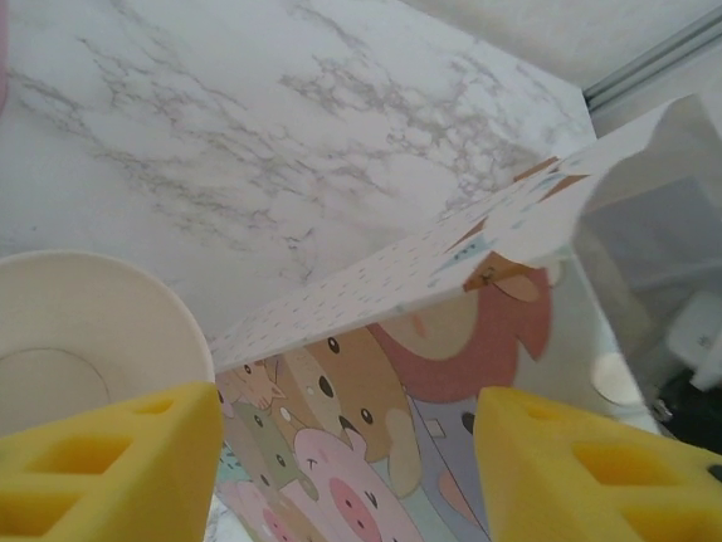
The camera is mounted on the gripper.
camera-to-point column 384, row 439 distance - 14cm.
point column 513, row 165 depth estimate - 60cm.
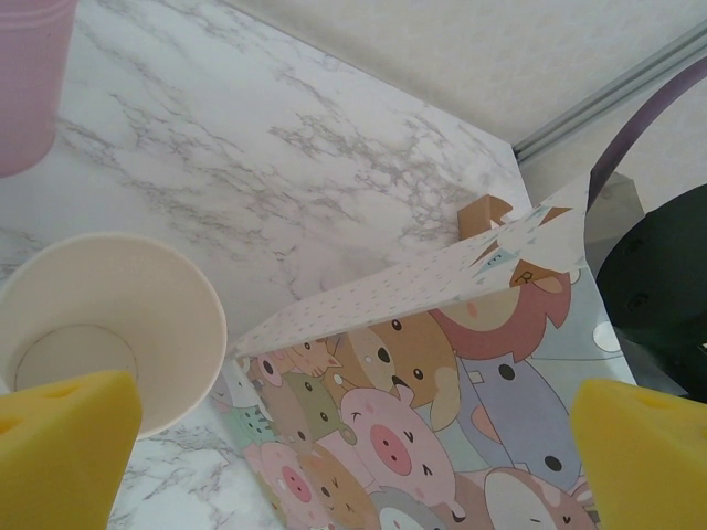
camera-to-point column 324, row 248 distance - 45cm.
point column 628, row 419 depth estimate - 8cm.
